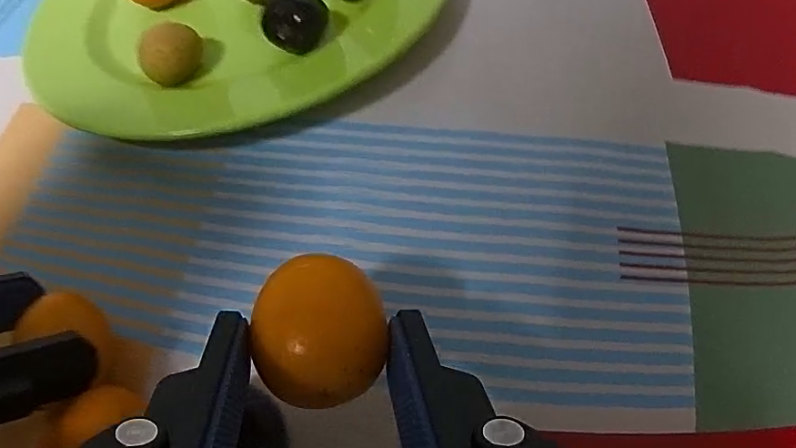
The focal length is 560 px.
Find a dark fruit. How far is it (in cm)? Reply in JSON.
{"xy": [297, 19], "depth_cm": 21.8}
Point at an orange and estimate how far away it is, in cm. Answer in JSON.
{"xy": [317, 328], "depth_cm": 10.8}
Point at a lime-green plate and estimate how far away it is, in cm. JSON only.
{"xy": [79, 56], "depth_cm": 25.0}
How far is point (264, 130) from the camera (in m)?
0.22
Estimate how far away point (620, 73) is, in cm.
20.9
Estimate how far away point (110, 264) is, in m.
0.19
